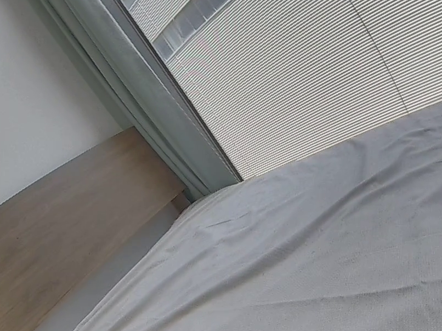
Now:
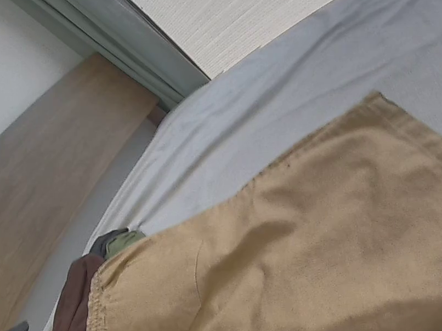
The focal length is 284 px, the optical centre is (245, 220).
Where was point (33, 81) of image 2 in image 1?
[66, 144]
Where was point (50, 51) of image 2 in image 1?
[90, 115]
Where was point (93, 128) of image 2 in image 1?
[112, 206]
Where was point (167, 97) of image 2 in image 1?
[194, 187]
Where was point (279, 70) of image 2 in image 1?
[299, 216]
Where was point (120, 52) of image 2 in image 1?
[156, 134]
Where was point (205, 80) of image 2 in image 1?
[235, 180]
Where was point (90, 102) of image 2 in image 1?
[115, 179]
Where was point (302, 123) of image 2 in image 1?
[297, 330]
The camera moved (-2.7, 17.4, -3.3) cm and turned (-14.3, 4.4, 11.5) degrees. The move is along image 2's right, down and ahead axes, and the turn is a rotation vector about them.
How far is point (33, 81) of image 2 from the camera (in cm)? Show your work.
Same point in image 1: (66, 144)
Lens distortion: too large to triangulate
Depth ≈ 94.9 cm
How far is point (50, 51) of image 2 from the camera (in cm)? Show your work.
Same point in image 1: (90, 115)
Lens distortion: too large to triangulate
Depth ≈ 102.4 cm
